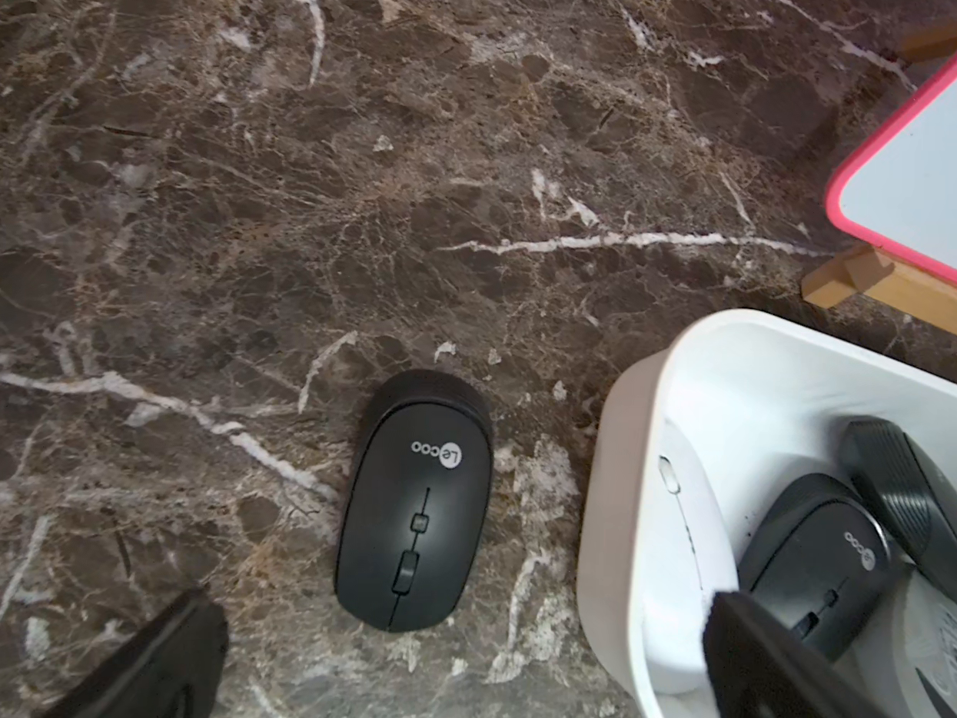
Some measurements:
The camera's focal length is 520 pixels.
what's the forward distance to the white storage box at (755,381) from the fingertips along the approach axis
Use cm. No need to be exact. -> Roughly 17 centimetres
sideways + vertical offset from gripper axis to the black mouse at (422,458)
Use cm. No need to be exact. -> 2 centimetres to the left / 5 centimetres down
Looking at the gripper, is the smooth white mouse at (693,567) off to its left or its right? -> Right
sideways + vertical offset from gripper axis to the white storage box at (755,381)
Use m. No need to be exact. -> 0.15 metres to the right / 0.06 metres down
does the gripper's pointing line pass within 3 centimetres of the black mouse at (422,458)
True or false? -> False
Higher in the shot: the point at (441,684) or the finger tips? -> The finger tips
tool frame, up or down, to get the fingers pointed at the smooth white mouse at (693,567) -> Down
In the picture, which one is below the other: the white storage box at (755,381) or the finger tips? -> The finger tips
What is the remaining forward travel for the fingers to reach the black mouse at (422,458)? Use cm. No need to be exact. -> Roughly 10 centimetres
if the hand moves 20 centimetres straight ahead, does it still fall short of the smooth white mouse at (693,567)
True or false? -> False
